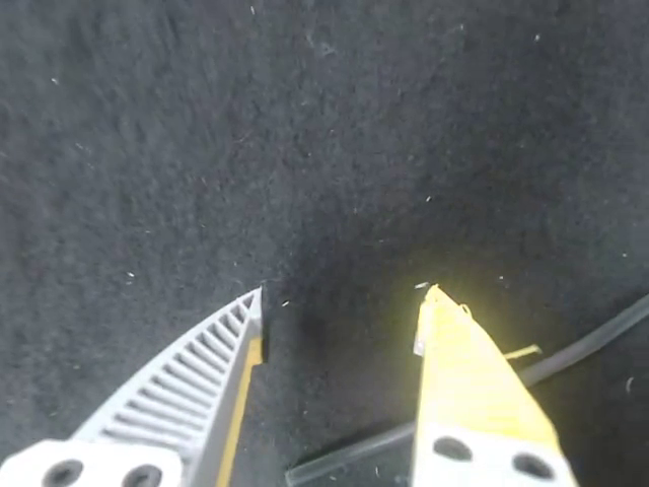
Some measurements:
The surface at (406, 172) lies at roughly 0.134 m from the camera.
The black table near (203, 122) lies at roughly 0.134 m from the camera.
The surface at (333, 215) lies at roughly 0.134 m from the camera.
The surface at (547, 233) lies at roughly 0.134 m from the camera.
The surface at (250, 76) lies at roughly 0.134 m from the camera.
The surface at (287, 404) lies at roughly 0.136 m from the camera.
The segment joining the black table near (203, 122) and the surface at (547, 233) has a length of 0.105 m.
